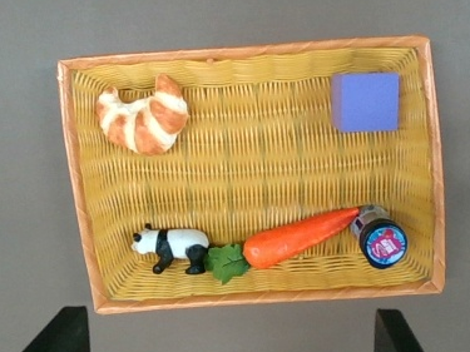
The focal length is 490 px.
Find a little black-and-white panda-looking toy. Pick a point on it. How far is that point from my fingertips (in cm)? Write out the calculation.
Where the fingertips would meet: pixel (231, 338), depth ≈ 16.4 cm
Little black-and-white panda-looking toy: pixel (187, 243), depth ≈ 56.2 cm
Ahead = object depth - fingertip depth = 56.2 - 16.4 = 39.8 cm
Right of the fingertips ≈ -7.6 cm
Down from the fingertips ≈ 4.1 cm
Distance = sqrt(ahead^2 + right^2 + down^2) = sqrt(39.8^2 + (-7.6)^2 + 4.1^2) = 40.7 cm
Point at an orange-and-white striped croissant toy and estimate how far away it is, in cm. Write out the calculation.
Position in the image: (146, 124)
Opposite edges: (102, 129), (187, 106)
Span in pixels = sqrt((187 - 102)^2 + (129 - 106)^2) = 88 px
True span ≈ 9.7 cm
Distance from the camera = focal length * true span / span in pixels = 490 * 9.7 / 88 = 54.0 cm
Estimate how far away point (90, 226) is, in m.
0.538
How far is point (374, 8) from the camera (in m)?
0.565
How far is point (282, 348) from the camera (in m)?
0.612
